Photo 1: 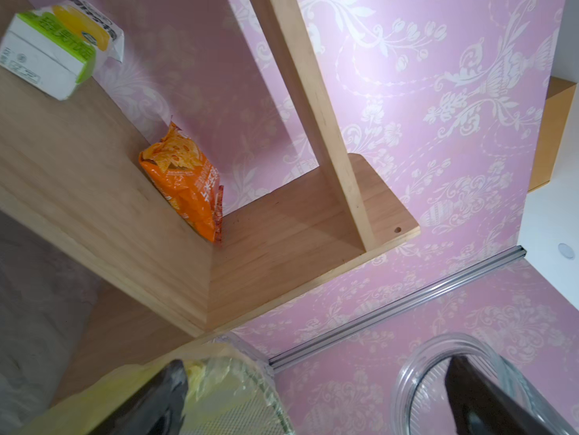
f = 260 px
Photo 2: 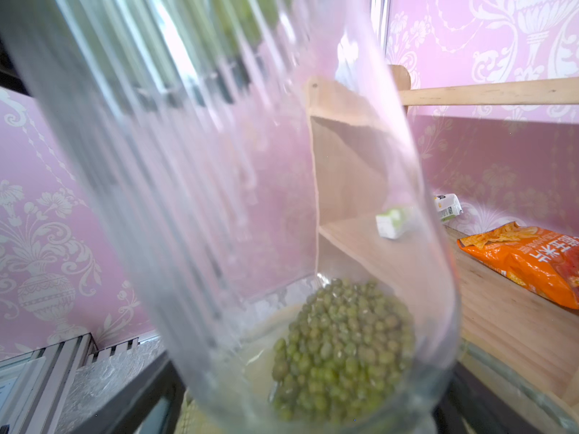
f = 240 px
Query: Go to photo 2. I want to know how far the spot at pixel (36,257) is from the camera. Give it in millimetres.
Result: 474 mm or so.
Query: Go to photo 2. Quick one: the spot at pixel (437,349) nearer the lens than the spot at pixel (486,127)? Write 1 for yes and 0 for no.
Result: 1
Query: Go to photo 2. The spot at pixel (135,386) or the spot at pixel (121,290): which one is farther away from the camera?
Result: The farther one is the spot at pixel (121,290).
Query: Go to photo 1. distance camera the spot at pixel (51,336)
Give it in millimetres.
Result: Roughly 388 mm.
